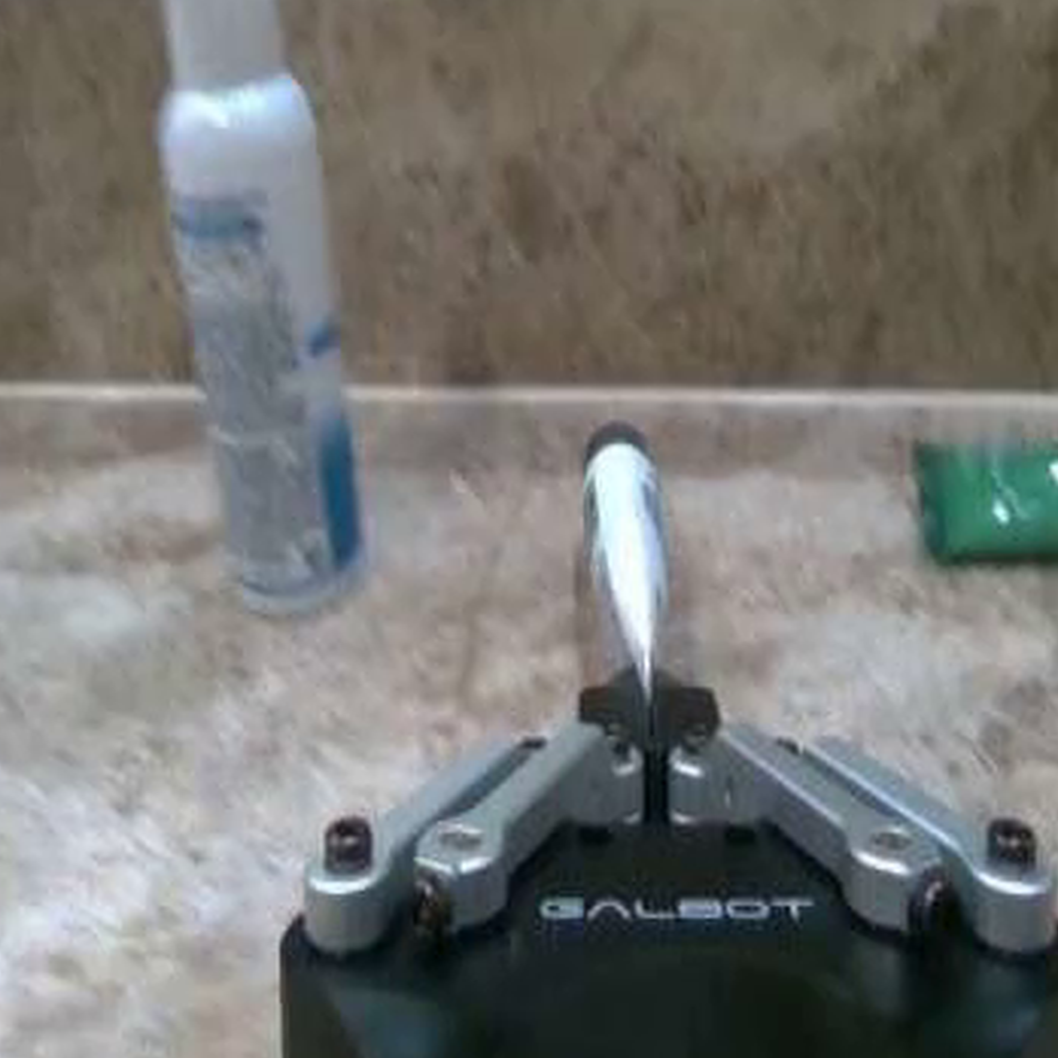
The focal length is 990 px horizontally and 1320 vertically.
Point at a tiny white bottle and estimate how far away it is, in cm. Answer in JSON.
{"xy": [262, 262], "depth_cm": 25.0}
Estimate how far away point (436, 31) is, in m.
0.349
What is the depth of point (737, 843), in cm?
13.8
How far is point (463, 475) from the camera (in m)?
0.340
